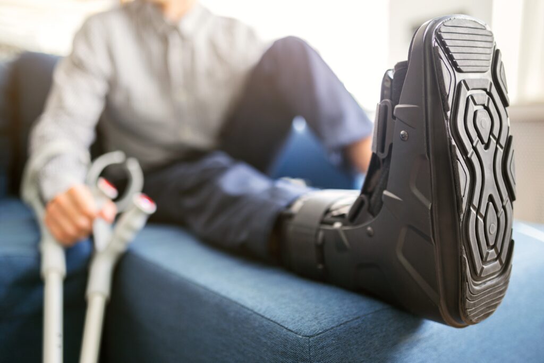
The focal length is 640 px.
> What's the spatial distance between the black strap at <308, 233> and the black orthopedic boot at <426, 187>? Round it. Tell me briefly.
Best guess: 0.19 metres.
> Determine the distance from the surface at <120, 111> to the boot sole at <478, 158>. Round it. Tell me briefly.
They're about 0.74 metres apart.
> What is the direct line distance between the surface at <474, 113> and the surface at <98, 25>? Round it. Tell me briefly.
It comes to 0.77 metres.
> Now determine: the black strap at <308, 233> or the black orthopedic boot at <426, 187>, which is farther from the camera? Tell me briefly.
The black strap is further away.
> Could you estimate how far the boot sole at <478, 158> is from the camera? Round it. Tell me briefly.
Approximately 0.65 metres.
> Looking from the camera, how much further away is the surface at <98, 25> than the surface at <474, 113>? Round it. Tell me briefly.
I'd say 0.52 metres.
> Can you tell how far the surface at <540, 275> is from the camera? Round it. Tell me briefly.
I'd say 0.85 metres.
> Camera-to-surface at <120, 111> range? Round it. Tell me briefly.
Roughly 1.20 metres.
